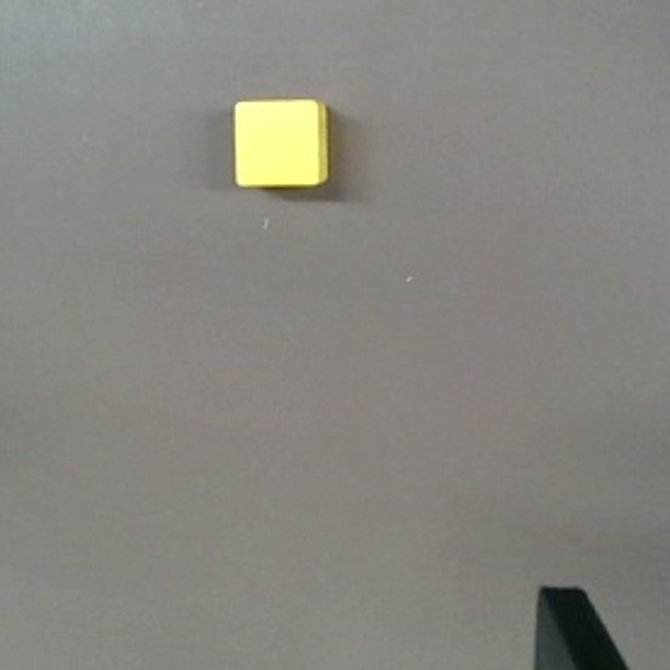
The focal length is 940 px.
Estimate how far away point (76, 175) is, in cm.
61.6
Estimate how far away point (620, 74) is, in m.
0.57
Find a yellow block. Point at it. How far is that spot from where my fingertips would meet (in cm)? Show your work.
Where the fingertips would meet: at (269, 610), depth ≈ 16.4 cm
Yellow block: at (282, 144), depth ≈ 55.4 cm
Ahead = object depth − fingertip depth = 55.4 − 16.4 = 39.0 cm
Right of the fingertips ≈ -1.8 cm
Down from the fingertips ≈ -13.3 cm
Total distance = √(ahead² + right² + down²) = √(39.0² + (-1.8)² + (-13.3)²) = 41.2 cm
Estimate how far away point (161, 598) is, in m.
0.65
